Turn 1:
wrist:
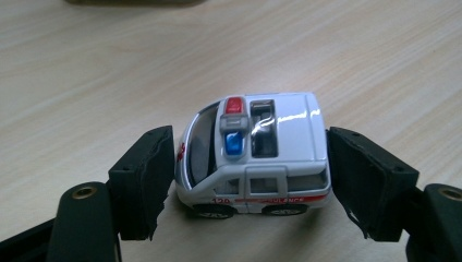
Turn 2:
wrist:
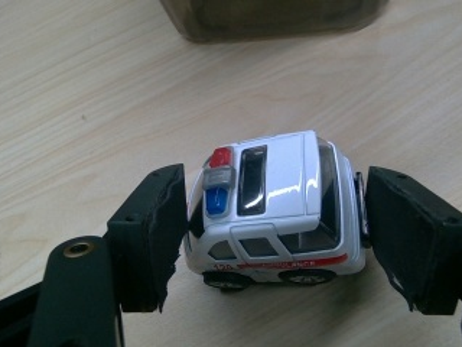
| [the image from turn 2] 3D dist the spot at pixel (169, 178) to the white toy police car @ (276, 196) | 1.2 in |
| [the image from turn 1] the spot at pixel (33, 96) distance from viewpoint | 5.5 in |
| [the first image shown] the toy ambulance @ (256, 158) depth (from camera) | 3.1 in |
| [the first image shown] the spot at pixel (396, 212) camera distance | 2.6 in |
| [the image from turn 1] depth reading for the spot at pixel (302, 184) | 3.2 in |
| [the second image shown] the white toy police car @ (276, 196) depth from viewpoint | 3.2 in |
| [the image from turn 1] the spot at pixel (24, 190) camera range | 4.4 in |
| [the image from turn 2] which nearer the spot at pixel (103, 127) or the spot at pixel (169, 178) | the spot at pixel (169, 178) |
